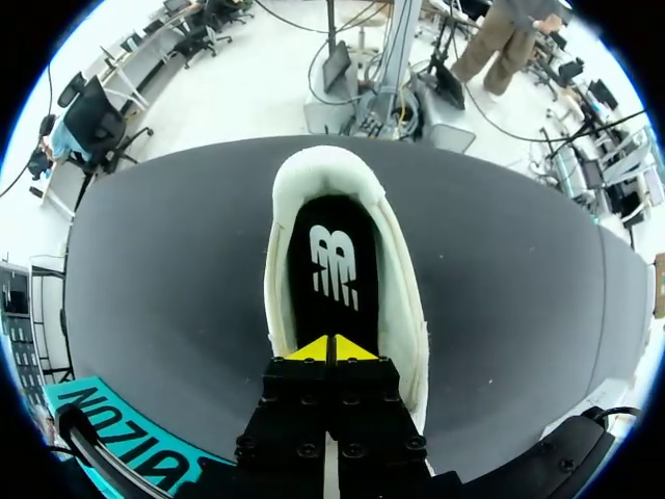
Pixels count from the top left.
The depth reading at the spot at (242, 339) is 0.18 m.
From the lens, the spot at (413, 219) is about 0.20 m away.
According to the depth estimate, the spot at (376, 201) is 0.10 m from the camera.
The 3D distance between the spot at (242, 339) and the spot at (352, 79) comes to 1.10 m.
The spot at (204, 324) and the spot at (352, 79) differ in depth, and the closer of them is the spot at (204, 324).
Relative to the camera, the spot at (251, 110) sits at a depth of 1.15 m.
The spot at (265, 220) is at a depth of 0.20 m.
